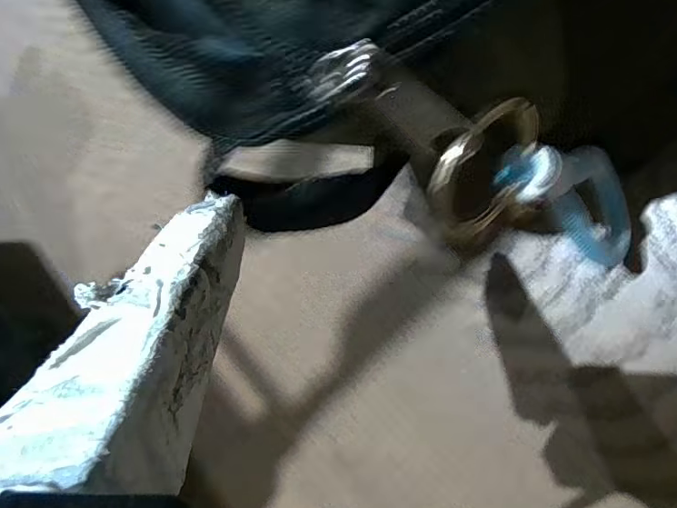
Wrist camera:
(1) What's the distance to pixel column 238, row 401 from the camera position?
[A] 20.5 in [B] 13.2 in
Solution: B
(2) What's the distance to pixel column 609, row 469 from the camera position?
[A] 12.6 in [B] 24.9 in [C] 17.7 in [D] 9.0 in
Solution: D
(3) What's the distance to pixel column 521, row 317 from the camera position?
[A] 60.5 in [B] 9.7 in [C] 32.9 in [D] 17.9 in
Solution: B
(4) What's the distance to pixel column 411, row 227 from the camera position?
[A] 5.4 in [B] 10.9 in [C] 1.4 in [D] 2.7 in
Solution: B
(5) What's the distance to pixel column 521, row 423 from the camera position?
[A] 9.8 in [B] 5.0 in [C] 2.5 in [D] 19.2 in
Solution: A
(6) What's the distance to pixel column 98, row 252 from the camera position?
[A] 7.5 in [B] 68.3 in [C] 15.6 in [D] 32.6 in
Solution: C
